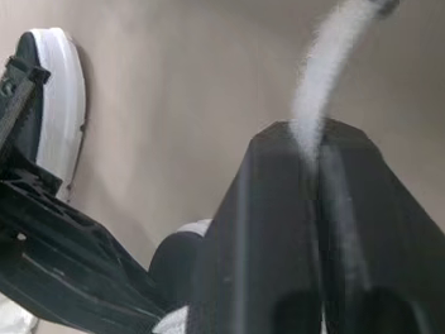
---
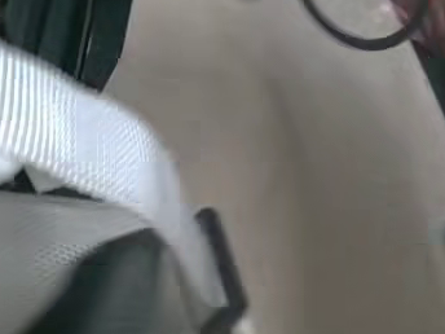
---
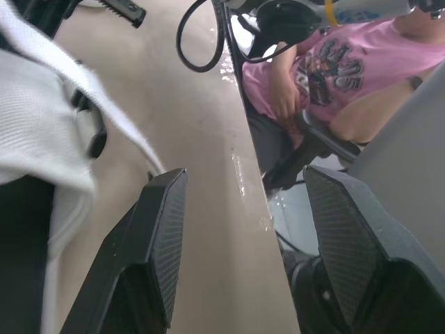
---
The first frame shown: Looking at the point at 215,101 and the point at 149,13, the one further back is the point at 149,13.
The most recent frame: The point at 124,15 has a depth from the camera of 20.3 cm.
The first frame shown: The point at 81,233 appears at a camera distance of 18.9 cm.
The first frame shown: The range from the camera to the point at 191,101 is 19.6 cm.
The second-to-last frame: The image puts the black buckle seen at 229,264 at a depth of 15.1 cm.
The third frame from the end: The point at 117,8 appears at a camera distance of 25.9 cm.
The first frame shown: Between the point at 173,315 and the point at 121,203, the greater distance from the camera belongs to the point at 121,203.
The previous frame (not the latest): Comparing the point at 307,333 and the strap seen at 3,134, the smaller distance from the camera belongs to the strap seen at 3,134.
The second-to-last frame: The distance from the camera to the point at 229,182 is 20.7 cm.
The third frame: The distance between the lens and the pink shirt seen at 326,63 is 79.2 cm.
